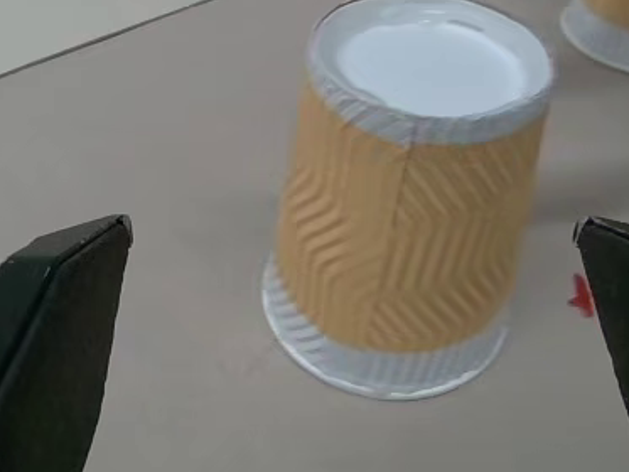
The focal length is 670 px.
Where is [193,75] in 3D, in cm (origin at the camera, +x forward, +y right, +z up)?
(27.5, -5.1, 6.8)

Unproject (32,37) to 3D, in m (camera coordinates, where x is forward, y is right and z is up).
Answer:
(0.292, -0.127, 0.090)

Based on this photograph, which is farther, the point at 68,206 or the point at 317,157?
the point at 68,206

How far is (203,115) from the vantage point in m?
0.256

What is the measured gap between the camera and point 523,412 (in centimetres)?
17.7

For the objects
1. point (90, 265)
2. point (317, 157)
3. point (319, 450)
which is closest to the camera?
point (90, 265)

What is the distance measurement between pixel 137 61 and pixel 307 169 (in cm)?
16.2

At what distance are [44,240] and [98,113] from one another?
183 millimetres

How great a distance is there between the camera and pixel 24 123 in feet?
0.819

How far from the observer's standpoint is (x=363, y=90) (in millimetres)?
137

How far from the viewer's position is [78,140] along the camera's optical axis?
0.799 ft

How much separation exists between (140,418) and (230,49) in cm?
17.5

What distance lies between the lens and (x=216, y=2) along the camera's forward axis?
0.318m

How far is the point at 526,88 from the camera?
0.138 meters

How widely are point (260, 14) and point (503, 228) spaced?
20.0 cm

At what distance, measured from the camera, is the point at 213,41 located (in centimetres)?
29.3

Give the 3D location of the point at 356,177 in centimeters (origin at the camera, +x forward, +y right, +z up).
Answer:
(14.1, 0.9, 1.2)

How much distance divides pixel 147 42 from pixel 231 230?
4.81 inches

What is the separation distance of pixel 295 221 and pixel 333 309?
24 millimetres

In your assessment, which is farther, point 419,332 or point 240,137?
point 240,137

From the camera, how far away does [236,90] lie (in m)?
0.268

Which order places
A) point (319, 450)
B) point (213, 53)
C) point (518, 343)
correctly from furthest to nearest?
point (213, 53) → point (518, 343) → point (319, 450)
